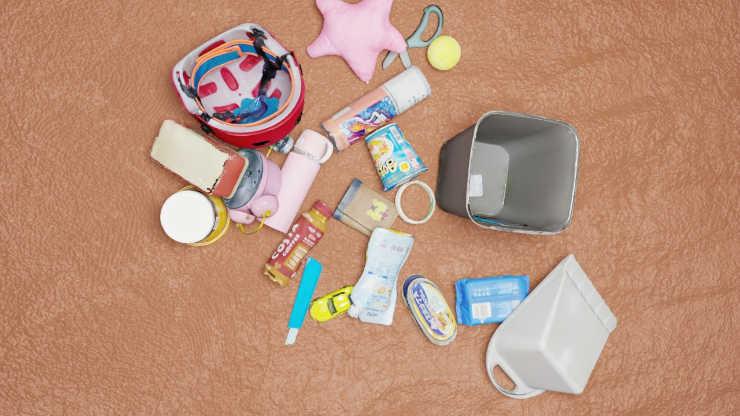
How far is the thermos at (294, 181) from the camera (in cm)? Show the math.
Edge pixels: (321, 134), (269, 226)
Actual size across the view ~ 20.2 cm
Size in the image = sqrt((321 - 269)**2 + (226 - 134)**2) = 106 px
Focal length ~ 530 px
Depth = focal length * actual size / size in the image = 530 * 20.2 / 106 = 101.0 cm
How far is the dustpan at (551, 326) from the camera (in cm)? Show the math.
Edge pixels: (595, 287), (498, 390)
Actual size across the view ~ 28.8 cm
Size in the image = sqrt((595 - 498)**2 + (390 - 287)**2) = 141 px
Depth = focal length * actual size / size in the image = 530 * 28.8 / 141 = 108.3 cm
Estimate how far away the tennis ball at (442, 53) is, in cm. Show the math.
Edge pixels: (444, 35), (444, 70)
Actual size across the view ~ 6.9 cm
Size in the image = 70 - 35 = 35 px
Depth = focal length * actual size / size in the image = 530 * 6.9 / 35 = 104.5 cm
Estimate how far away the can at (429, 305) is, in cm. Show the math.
Edge pixels: (410, 276), (448, 344)
Actual size across the view ~ 15.6 cm
Size in the image = sqrt((448 - 410)**2 + (344 - 276)**2) = 78 px
Depth = focal length * actual size / size in the image = 530 * 15.6 / 78 = 106.0 cm
